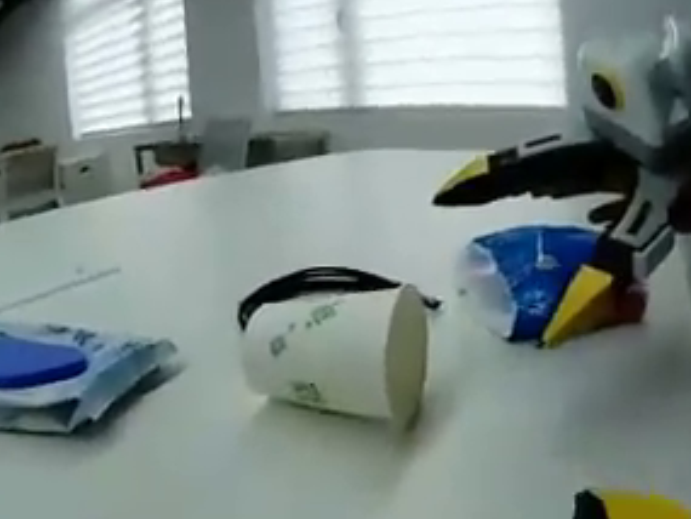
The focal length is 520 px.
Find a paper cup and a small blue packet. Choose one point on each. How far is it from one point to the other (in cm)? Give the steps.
Paper cup: pixel (340, 350), depth ~ 23.5 cm
Small blue packet: pixel (40, 379), depth ~ 28.5 cm
Difference in the image plane ~ 18.1 cm
Depth difference = 28.5 - 23.5 = 5.0 cm
Distance = sqrt(difference in the image plane**2 + depth difference**2) = sqrt(18.1**2 + 5.0**2) = 18.8 cm
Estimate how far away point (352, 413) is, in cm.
24.3
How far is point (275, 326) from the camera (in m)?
0.265
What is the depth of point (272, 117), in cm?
305.6
